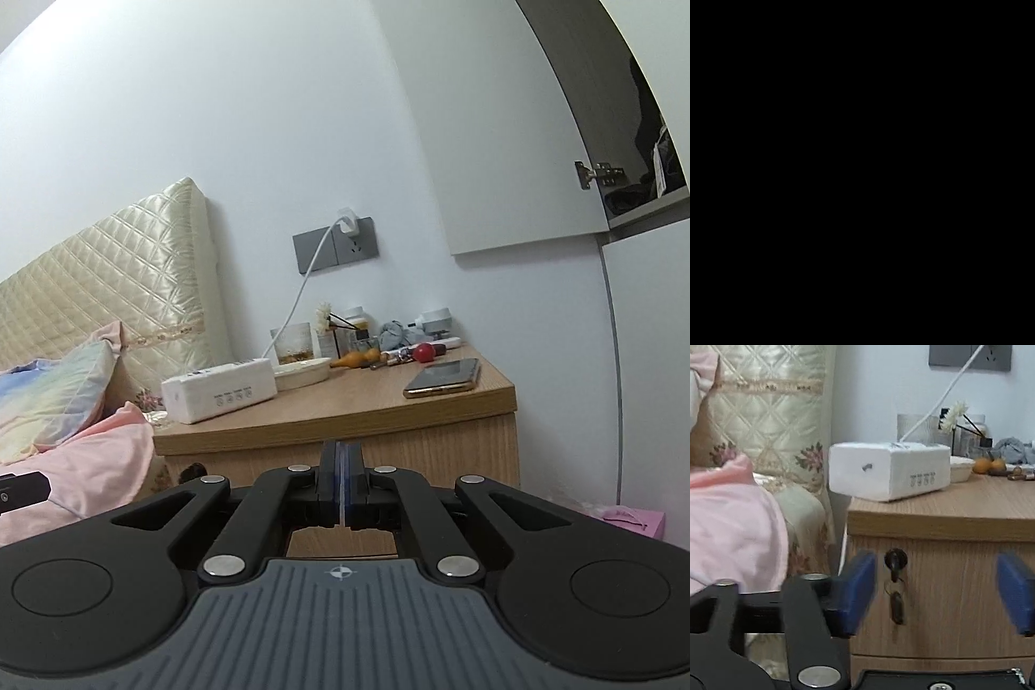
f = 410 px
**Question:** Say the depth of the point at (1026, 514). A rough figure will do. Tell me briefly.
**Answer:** The point at (1026, 514) is at a depth of 39 centimeters.

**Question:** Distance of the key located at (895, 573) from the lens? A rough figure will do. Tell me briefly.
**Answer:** The depth of the key located at (895, 573) is 40 centimeters.

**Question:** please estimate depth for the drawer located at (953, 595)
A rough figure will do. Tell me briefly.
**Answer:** Relative to the camera, the drawer located at (953, 595) sits at a depth of 41 centimeters.

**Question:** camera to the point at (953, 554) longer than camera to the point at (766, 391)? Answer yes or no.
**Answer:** no

